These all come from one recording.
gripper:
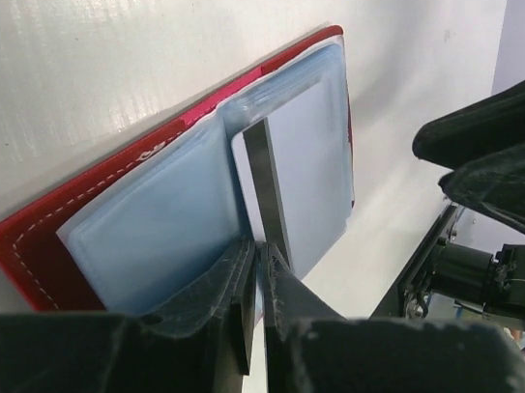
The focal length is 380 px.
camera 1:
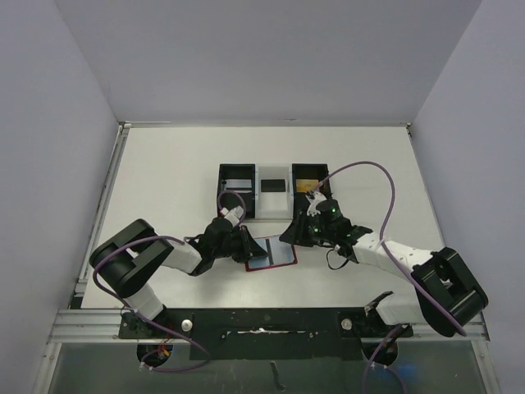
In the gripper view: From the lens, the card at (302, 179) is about 0.162 m away.
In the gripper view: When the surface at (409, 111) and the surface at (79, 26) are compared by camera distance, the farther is the surface at (409, 111).
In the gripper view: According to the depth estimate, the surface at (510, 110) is 0.142 m from the camera.
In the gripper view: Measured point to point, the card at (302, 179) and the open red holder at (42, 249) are 0.103 m apart.
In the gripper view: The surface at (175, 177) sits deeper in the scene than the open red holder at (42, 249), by 0.023 m.
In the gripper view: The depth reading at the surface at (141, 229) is 0.104 m.
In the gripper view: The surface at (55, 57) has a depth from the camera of 0.084 m.
